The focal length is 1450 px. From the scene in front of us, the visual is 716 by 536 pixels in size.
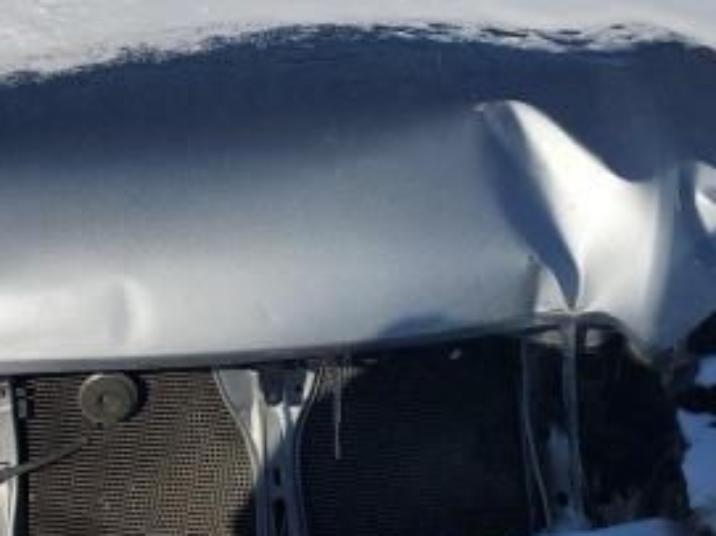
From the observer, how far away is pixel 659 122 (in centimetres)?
212

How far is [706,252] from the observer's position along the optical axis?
203cm

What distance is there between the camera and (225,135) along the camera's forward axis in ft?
6.62

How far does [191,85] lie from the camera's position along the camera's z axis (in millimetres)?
2134

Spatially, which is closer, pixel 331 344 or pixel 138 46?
pixel 331 344

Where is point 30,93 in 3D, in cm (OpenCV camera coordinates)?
(-49, -26, 213)

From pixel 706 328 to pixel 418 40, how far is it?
61 cm

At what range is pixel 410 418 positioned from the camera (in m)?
2.09

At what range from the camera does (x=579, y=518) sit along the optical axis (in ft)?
6.82

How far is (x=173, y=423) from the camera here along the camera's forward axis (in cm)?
204

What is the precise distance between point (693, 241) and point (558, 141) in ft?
0.73

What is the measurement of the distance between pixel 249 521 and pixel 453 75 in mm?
710

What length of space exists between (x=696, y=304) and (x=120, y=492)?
82cm

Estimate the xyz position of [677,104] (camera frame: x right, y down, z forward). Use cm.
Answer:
(46, -24, 217)

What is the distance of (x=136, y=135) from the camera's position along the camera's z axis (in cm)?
201

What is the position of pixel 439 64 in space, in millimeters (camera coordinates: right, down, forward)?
(120, -304, 2193)

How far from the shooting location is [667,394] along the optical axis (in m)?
2.04

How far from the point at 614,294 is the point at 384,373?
1.11 feet

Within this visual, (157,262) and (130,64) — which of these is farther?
(130,64)

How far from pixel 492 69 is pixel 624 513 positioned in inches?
25.9
